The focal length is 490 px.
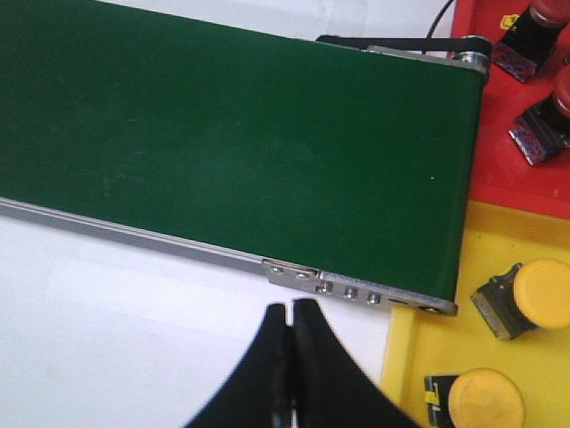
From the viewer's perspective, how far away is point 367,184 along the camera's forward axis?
0.298 meters

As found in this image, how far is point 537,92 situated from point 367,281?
0.224 m

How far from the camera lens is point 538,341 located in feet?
1.094

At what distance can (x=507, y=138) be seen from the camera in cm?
37.5

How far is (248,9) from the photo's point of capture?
422 millimetres

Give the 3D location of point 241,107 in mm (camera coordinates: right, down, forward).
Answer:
(-28, -69, 316)

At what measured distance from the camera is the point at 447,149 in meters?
0.303

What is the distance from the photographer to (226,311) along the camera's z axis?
350mm

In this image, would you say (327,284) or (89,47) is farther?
(89,47)

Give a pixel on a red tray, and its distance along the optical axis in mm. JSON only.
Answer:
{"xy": [491, 107], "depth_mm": 384}

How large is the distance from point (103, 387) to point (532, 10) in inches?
15.07

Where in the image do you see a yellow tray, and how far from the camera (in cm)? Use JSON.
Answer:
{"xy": [562, 378], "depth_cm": 32.6}

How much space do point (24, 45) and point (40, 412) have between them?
0.807 feet

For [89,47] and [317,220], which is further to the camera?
[89,47]

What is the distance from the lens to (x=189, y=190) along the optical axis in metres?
0.301

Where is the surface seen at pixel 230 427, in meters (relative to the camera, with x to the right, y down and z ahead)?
(-0.007, 0.029, 0.068)

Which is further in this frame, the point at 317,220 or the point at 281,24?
the point at 281,24

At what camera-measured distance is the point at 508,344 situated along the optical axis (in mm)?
334
